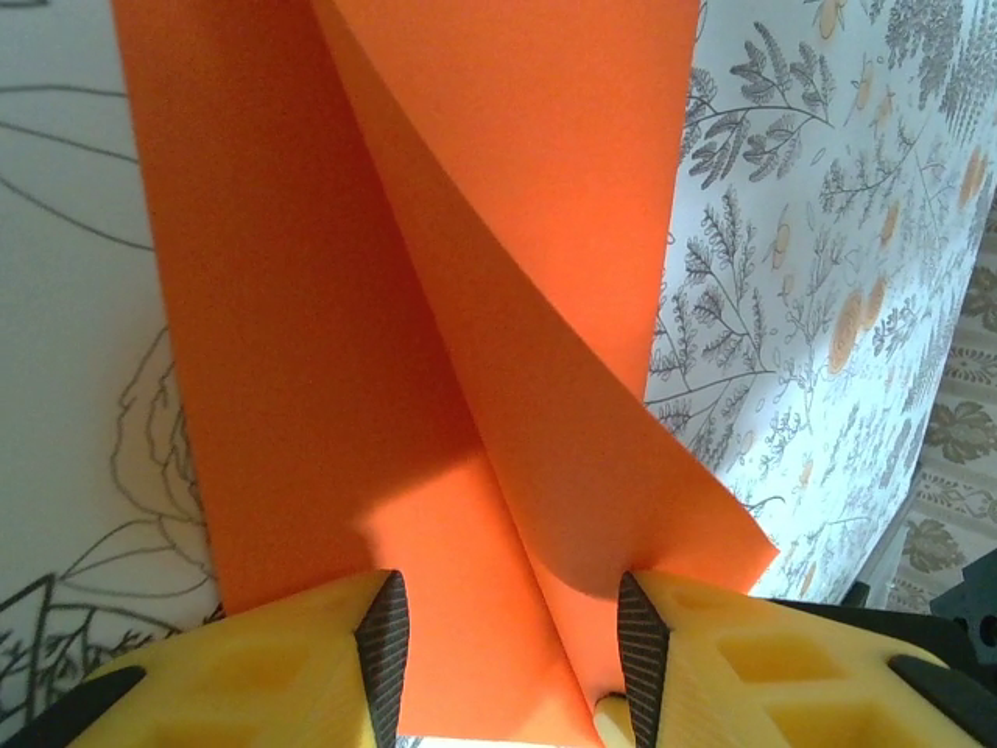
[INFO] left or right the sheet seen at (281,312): Left.
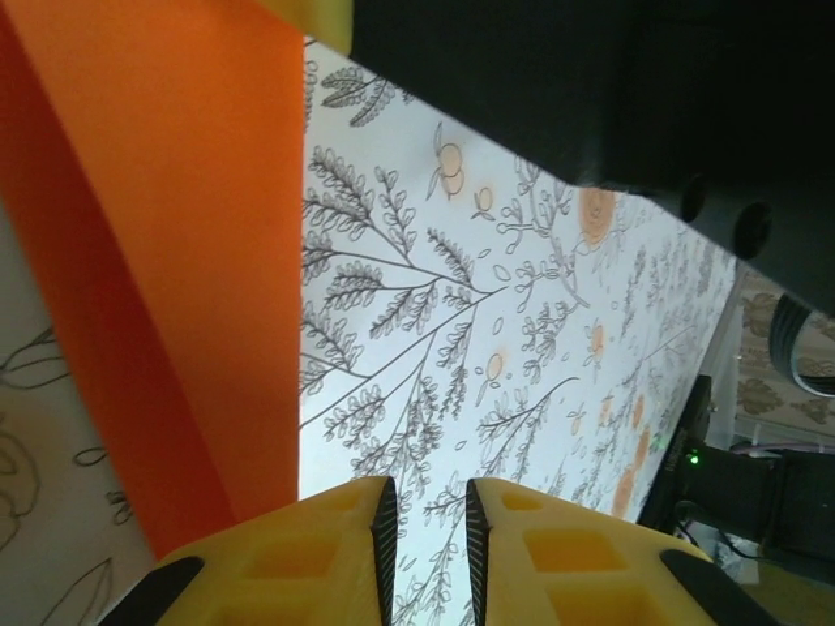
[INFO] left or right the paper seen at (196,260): Left.
